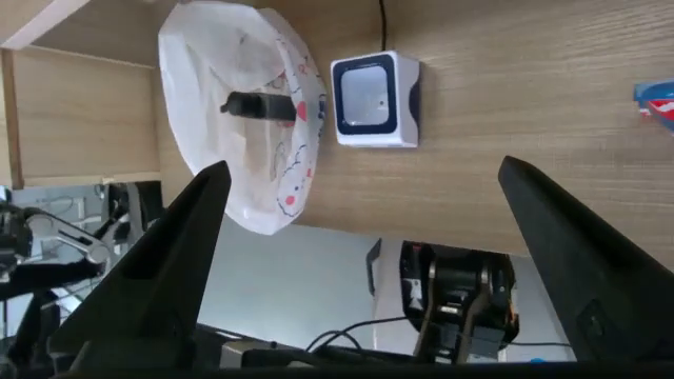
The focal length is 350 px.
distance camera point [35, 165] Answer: Depth: 66.1 centimeters.
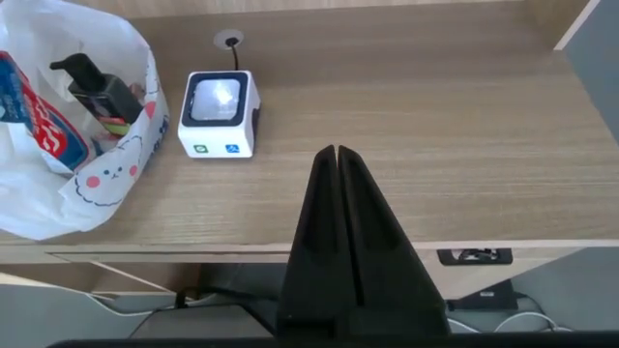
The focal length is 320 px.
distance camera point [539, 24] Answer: Depth: 54.7 centimeters.
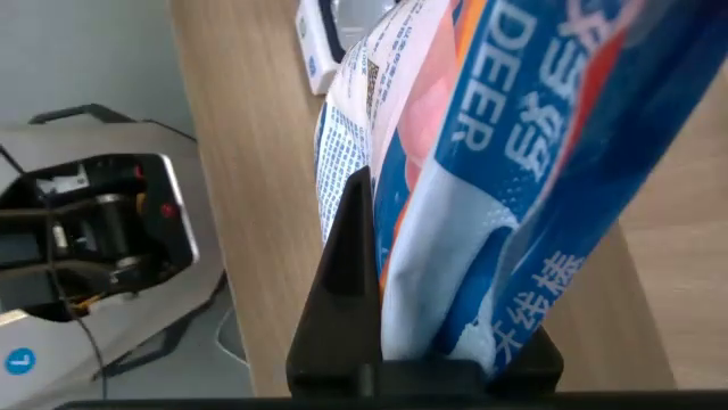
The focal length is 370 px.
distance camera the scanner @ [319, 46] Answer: Depth: 36.3 centimeters.
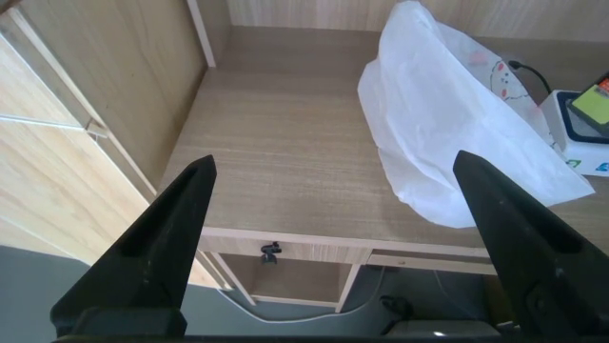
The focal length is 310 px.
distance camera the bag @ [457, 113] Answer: Depth: 32.7 centimeters.
